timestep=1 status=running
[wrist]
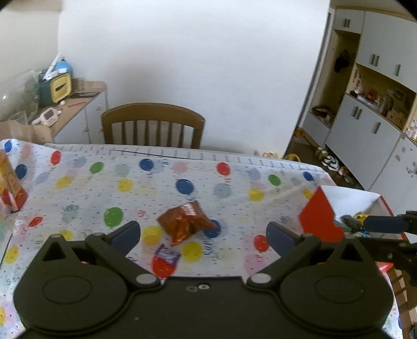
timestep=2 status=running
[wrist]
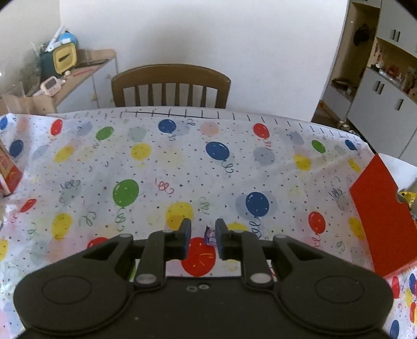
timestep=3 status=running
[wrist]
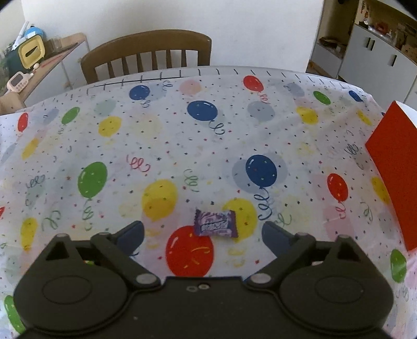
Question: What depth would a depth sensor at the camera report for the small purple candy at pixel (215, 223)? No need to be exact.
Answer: 174 millimetres

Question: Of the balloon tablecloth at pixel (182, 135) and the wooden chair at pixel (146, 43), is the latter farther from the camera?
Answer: Yep

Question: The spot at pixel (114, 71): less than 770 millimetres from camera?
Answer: Yep

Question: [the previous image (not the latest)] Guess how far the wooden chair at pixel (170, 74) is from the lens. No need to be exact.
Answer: 646 millimetres

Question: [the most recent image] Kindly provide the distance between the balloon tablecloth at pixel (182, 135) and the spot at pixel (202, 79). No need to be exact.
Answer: 155 millimetres

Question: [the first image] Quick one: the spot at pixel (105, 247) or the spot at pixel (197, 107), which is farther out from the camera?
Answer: The spot at pixel (197, 107)

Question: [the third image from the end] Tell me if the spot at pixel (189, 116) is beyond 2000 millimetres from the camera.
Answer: Nope

